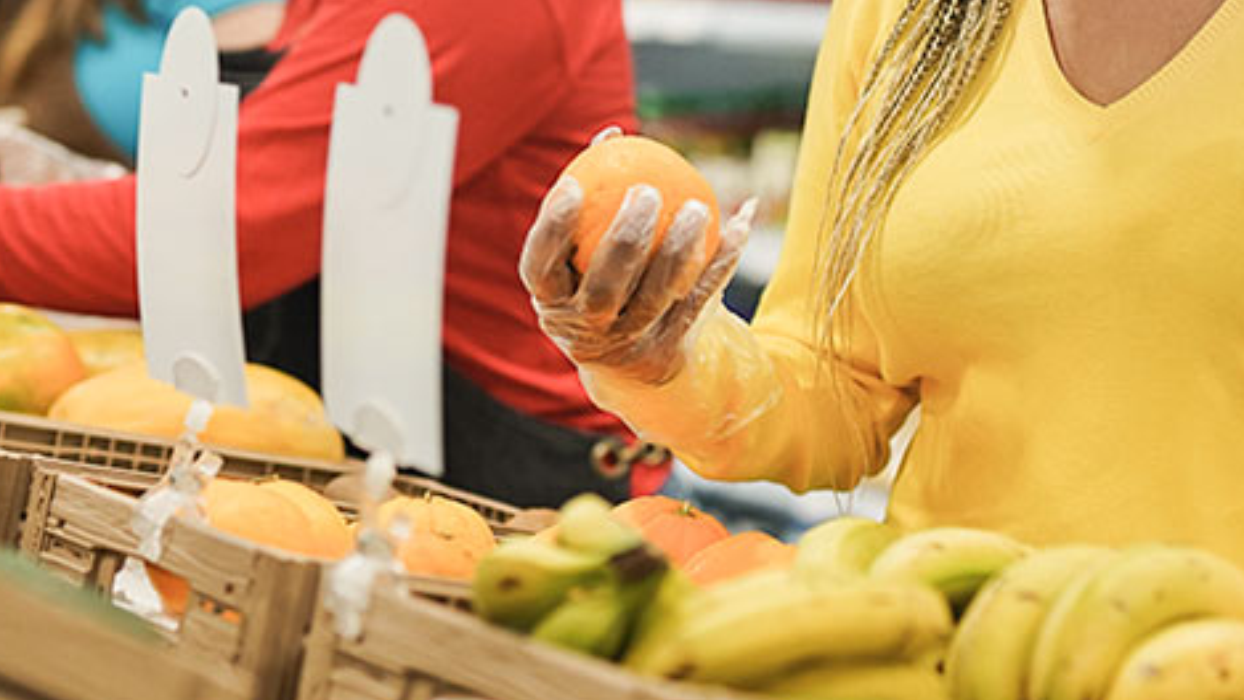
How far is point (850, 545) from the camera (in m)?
1.260
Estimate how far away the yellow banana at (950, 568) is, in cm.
120.1
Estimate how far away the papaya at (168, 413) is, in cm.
178.5
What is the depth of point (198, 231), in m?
1.531
